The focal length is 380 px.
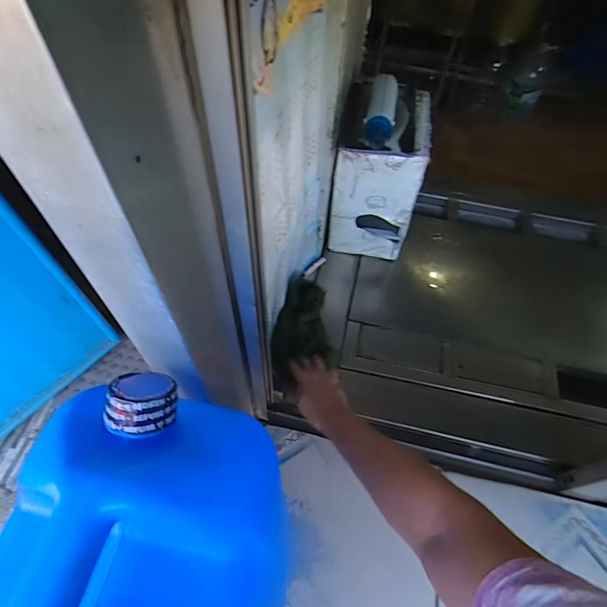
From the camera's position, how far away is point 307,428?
620mm

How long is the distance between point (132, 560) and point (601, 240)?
1.145m

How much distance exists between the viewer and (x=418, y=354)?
702mm

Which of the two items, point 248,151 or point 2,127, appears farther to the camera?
point 248,151

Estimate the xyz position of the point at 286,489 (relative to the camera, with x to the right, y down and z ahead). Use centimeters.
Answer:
(-2.6, 27.8, 56.3)

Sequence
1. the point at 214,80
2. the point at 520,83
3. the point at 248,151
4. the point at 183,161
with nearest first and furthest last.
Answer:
the point at 214,80
the point at 183,161
the point at 248,151
the point at 520,83

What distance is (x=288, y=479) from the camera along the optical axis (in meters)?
0.572

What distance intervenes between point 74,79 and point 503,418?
71.4 cm

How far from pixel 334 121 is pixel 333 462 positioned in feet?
1.723

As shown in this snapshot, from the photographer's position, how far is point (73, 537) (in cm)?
17.0

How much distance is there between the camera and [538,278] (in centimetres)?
93.4

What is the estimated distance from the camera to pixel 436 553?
1.069ft

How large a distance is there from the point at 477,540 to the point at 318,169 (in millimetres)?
551

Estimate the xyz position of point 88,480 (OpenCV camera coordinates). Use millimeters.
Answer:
(-103, 85, 180)

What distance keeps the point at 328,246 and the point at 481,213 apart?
0.430 metres

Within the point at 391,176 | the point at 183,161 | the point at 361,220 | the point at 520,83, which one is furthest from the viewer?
the point at 520,83

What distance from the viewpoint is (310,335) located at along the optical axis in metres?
0.687

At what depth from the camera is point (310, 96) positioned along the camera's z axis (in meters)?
0.529

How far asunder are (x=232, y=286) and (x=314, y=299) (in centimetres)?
40.1

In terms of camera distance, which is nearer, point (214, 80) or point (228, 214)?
point (214, 80)

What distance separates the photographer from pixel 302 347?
0.676 metres

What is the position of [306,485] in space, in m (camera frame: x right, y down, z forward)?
(0.005, 0.274, 0.569)

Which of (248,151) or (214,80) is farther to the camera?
(248,151)
